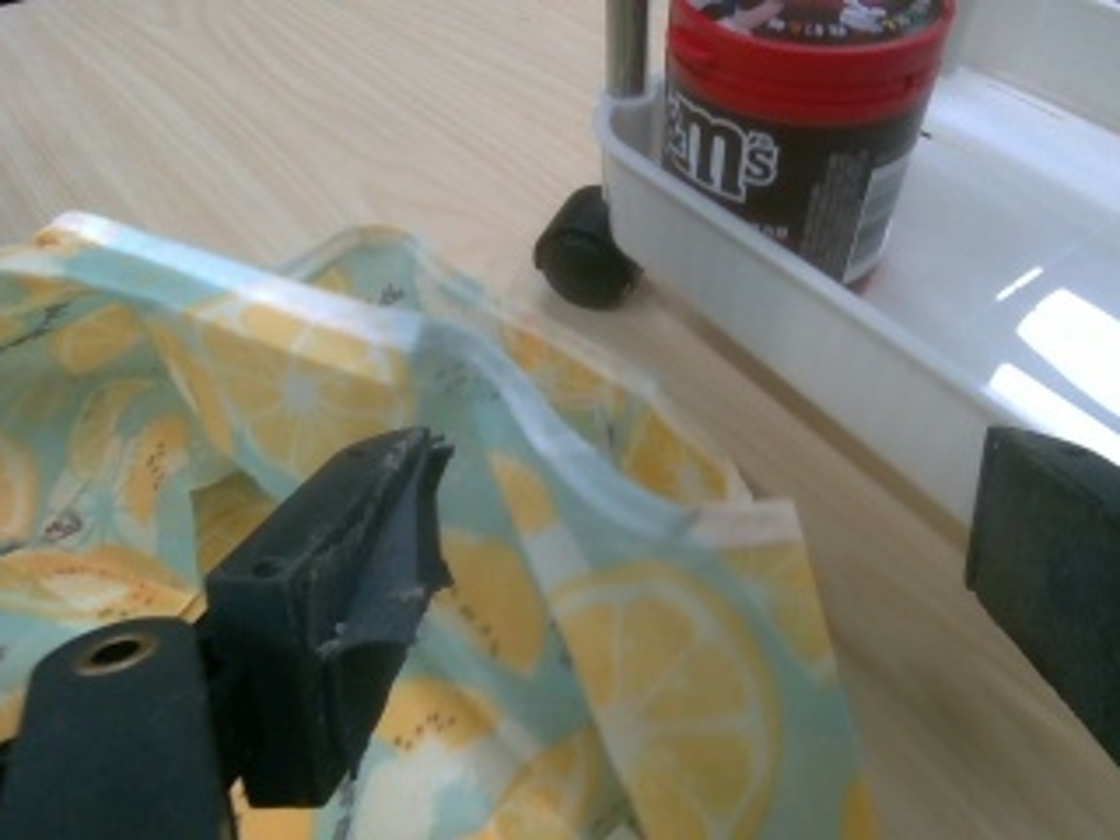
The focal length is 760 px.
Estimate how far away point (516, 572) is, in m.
0.157
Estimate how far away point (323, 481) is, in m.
0.083
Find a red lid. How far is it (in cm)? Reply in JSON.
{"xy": [789, 82], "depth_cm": 15.9}
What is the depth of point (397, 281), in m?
0.228
